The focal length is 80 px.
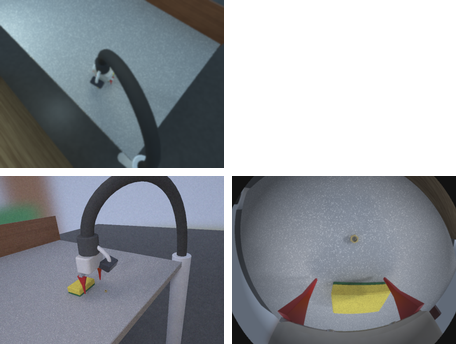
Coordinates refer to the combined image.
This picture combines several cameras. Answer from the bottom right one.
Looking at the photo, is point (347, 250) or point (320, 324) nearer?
point (347, 250)

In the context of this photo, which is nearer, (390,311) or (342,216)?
(342,216)

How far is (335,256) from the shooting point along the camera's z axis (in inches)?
4.14

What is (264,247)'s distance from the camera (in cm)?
9.7

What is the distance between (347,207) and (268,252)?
16.6cm

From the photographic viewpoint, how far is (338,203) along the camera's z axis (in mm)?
78

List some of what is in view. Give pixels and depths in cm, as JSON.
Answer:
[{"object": "sponge", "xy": [358, 297], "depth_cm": 9.9}, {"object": "nut", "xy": [356, 240], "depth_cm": 9.4}]

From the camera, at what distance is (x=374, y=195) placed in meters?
0.071

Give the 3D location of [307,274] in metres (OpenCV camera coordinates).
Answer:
(-0.062, 0.025, 0.118)

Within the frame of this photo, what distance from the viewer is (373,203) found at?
76 millimetres

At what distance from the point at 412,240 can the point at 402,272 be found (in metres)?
0.064

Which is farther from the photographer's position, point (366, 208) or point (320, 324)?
point (320, 324)

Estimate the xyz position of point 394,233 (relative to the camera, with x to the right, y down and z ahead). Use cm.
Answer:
(7.4, -3.9, 9.0)

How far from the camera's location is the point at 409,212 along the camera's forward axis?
7.5 cm

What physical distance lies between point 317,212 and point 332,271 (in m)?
0.088

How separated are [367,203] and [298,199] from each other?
9.8 centimetres

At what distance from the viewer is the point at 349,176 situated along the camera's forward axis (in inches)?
2.34

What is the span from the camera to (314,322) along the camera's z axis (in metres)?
0.204
